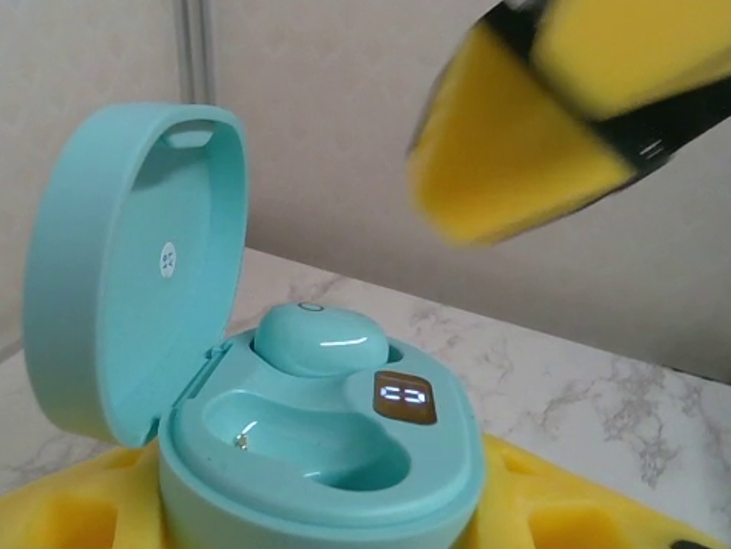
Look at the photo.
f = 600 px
The depth of the teal charging case @ [319, 488] is 5.9 cm.
In camera coordinates, point [190, 427] has a depth of 6.7 cm.
Of point [363, 164] and point [508, 124], the more distant from the viewpoint is point [363, 164].
The camera is separated from point [141, 548] by 5.6 cm.
Of point [504, 293] and point [195, 267], the more distant from the viewpoint is point [504, 293].
Seen from the camera, point [314, 373] lies at a depth of 8.6 cm.
